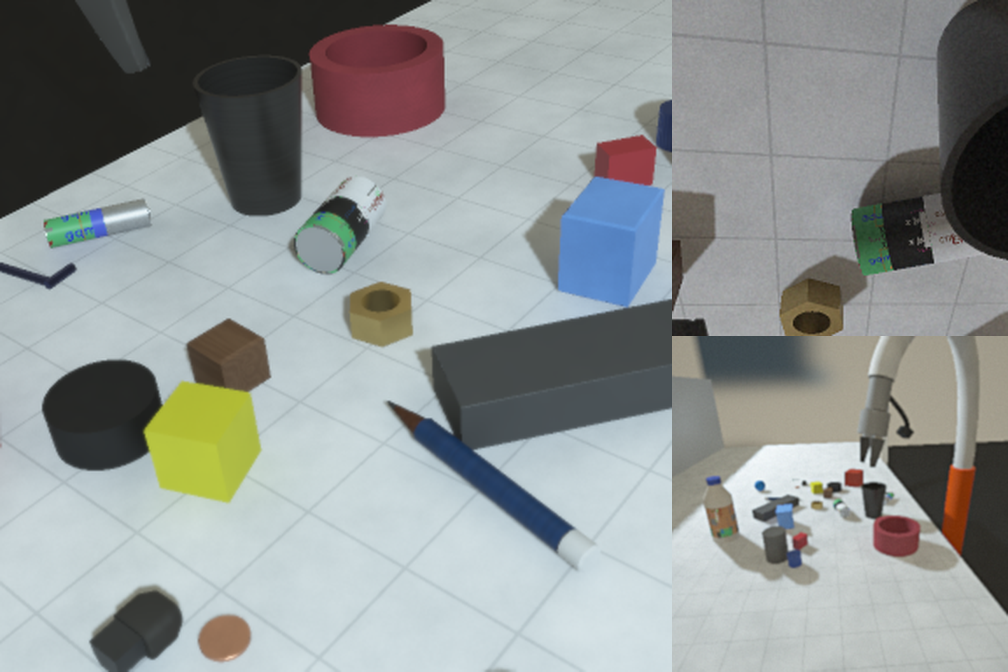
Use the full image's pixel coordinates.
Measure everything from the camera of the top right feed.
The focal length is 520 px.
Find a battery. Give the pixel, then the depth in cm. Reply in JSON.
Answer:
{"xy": [906, 236], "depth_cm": 23.1}

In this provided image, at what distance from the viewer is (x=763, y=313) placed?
308mm

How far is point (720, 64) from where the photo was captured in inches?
8.55

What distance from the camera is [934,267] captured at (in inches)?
11.23

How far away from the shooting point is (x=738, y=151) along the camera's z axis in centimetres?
24.1

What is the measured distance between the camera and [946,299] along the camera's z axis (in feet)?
0.991

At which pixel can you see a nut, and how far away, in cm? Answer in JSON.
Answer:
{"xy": [812, 299], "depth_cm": 27.8}

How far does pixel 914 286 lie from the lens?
295 millimetres
